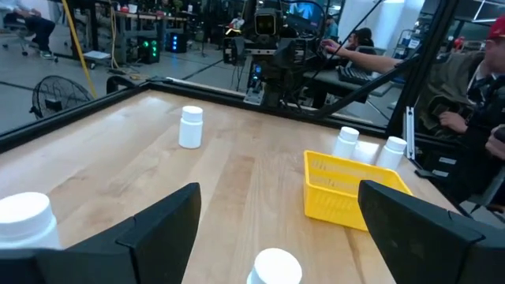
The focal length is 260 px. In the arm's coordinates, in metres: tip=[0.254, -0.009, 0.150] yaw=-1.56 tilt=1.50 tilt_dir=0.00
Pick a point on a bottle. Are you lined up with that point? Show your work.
Bottle: pixel (192, 119)
Spot straight below the gripper: below the image
Offset right in the image ~ -0.101 m
Offset up in the image ~ 0.319 m
Image right, in the arm's axes = (cos(yaw), sin(yaw)) = (cos(-1.56), sin(-1.56)) = (0.011, -1.000)
Image up, in the arm's axes = (-sin(yaw), cos(yaw)) = (1.000, 0.011)
Move = offset right * image right + offset up * image up = -0.101 * (0.011, -1.000) + 0.319 * (1.000, 0.011) = (0.318, 0.105) m
Target = tip + move = (0.254, -0.009) + (0.318, 0.105) = (0.572, 0.096) m
Length of the move = sqrt(0.318**2 + 0.105**2) = 0.335 m
Lined up (within 0.02 m)? 0.335 >= 0.02, so no
